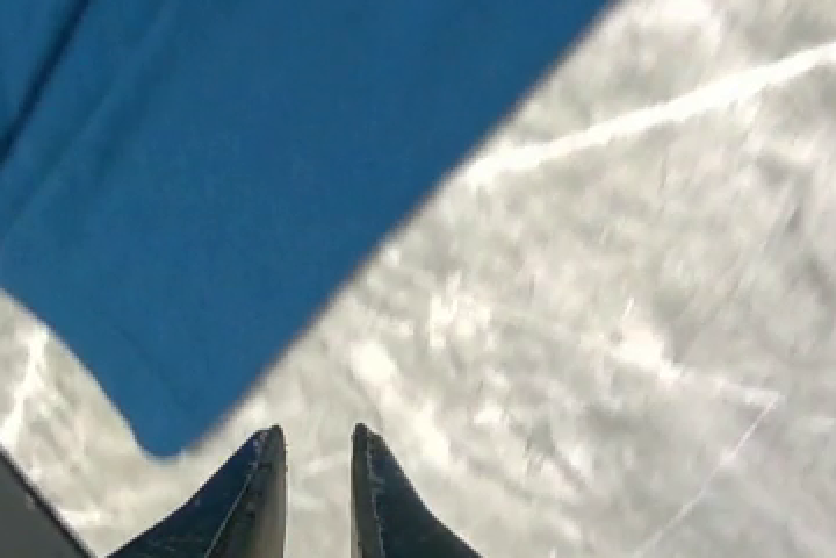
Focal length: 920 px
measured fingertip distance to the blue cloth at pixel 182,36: 179 mm.
